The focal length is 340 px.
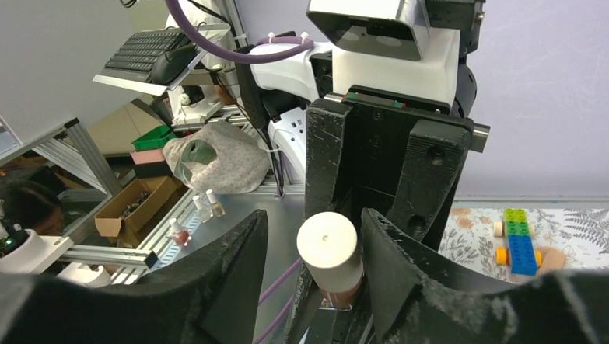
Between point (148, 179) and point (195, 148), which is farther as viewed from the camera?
point (148, 179)

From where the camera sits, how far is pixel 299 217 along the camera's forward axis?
2.473 feet

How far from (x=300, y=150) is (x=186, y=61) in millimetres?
311

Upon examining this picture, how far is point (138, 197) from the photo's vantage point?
7.511 ft

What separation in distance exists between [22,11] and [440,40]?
7.303 ft

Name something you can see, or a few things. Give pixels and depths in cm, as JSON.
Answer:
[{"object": "cap", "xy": [327, 244], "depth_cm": 12.6}]

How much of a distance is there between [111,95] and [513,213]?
2.371 meters

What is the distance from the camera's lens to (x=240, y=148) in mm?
846

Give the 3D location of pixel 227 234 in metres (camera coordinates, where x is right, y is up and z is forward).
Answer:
(-0.025, -0.021, 0.112)

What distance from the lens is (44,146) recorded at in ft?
6.999

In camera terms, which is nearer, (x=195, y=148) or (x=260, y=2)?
(x=260, y=2)

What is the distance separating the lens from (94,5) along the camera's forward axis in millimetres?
1995

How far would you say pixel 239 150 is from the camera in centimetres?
84.3

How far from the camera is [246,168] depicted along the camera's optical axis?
0.856m

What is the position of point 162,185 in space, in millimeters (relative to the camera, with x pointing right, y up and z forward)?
(-917, -91, 2209)

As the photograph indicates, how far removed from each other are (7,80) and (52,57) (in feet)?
0.823

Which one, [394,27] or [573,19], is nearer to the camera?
[394,27]

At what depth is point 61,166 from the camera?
221.9 cm
